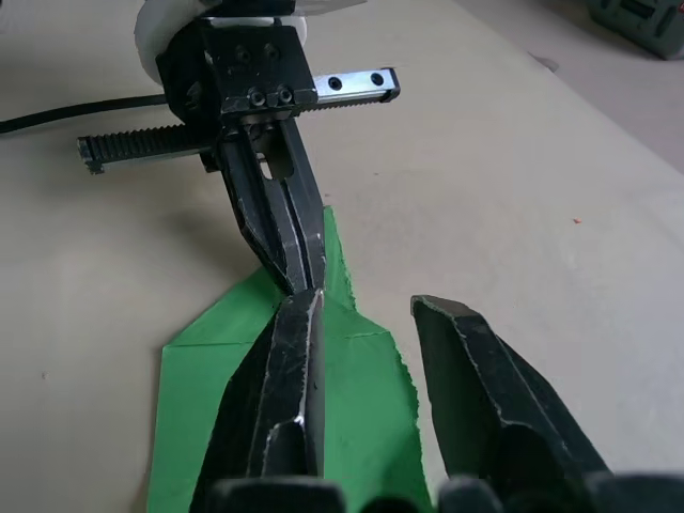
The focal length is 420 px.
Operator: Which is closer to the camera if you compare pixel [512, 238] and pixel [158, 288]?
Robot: The nearer one is pixel [158, 288].
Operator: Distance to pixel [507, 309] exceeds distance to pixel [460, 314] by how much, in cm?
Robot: Estimated 8.5 cm.
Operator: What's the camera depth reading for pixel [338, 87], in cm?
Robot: Roughly 16.0 cm.
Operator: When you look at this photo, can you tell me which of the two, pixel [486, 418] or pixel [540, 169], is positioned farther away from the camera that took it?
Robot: Pixel [540, 169] sits farther back.
